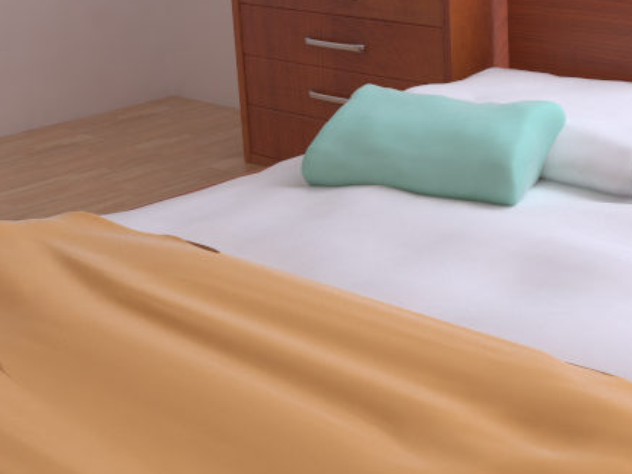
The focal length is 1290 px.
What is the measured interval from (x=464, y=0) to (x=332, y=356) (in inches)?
63.2

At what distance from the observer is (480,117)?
233cm

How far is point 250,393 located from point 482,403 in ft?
0.88

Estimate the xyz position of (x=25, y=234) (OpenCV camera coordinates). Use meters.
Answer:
(-0.47, -0.01, 2.15)

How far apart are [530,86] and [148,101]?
212 centimetres

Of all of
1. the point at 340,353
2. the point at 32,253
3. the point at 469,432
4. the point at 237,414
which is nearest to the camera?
the point at 469,432

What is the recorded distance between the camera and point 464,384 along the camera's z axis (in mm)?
1506

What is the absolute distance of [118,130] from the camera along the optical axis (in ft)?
13.7

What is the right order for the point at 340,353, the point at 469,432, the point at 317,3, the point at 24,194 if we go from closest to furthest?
the point at 469,432
the point at 340,353
the point at 317,3
the point at 24,194

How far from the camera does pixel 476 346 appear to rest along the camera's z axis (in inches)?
62.5

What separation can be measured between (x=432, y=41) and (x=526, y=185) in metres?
0.89

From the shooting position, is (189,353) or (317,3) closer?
(189,353)

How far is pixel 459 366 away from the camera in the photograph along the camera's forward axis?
1.54 meters

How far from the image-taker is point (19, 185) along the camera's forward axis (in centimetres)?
365

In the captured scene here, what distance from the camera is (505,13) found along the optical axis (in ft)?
10.2

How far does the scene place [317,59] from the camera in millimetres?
3382

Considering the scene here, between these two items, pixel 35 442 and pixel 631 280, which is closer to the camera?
pixel 35 442

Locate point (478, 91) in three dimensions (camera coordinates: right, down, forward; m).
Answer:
(0.34, -0.31, 2.68)

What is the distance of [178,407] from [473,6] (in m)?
1.77

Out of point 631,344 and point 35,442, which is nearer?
point 35,442

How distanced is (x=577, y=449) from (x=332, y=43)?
2.09 m

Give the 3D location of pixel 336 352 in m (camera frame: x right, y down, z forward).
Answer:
(0.03, 0.14, 1.63)

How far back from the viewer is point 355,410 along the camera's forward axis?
1484 millimetres
